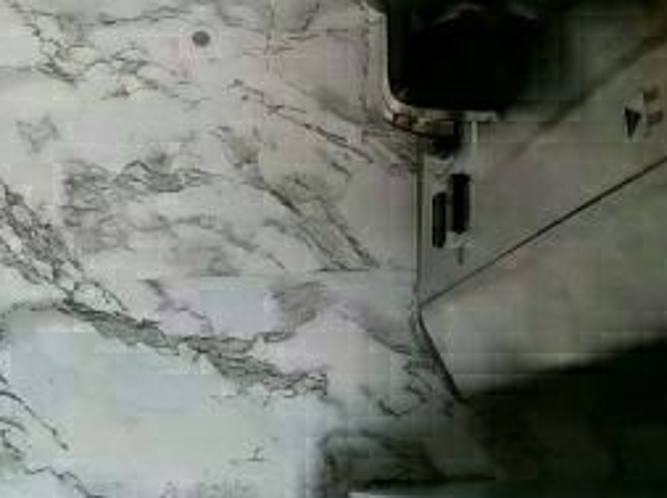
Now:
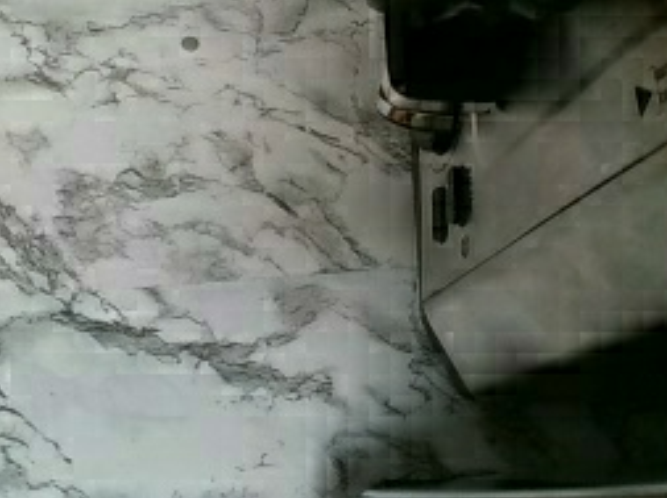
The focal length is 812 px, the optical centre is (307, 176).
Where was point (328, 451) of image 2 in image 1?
[321, 449]
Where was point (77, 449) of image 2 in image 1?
[75, 436]
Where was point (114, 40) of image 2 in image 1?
[126, 33]
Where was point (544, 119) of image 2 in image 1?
[539, 134]
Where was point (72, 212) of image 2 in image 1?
[78, 202]
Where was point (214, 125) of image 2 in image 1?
[221, 120]
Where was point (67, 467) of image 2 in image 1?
[64, 454]
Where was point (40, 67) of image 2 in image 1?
[52, 57]
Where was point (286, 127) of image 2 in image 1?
[292, 125]
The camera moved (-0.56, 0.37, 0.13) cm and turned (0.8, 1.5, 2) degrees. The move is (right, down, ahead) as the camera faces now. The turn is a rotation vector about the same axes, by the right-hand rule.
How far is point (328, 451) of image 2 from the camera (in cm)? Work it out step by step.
Same point in image 1: (321, 449)
Lens distortion: small
With the camera's turn undone = (321, 449) rotated by (-0.8, -1.5, -2) degrees = (310, 461)
Shift in x = 310 − 328 = -18 px
Pixels from centre = 310 − 307 = 3 px
Depth = (focal length × move right − pixels from centre × move ahead) ÷ shift = (812 × (-0.56) − 3 × 0.13) ÷ (-18) = (-454.72 − 0.39) ÷ (-18) = -455.11 ÷ (-18) = 25.3 cm
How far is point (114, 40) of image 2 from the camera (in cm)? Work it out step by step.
Same point in image 1: (126, 33)
Lens distortion: small
With the camera's turn undone = (126, 33) rotated by (-0.8, -1.5, -2) degrees = (99, 51)
Shift in x = 99 − 114 = -15 px
Pixels from centre = 99 − 307 = -208 px
Depth = (focal length × move right − pixels from centre × move ahead) ÷ shift = (812 × (-0.56) − (-208) × 0.13) ÷ (-15) = (-454.72 − (-27.04)) ÷ (-15) = -427.68 ÷ (-15) = 28.5 cm
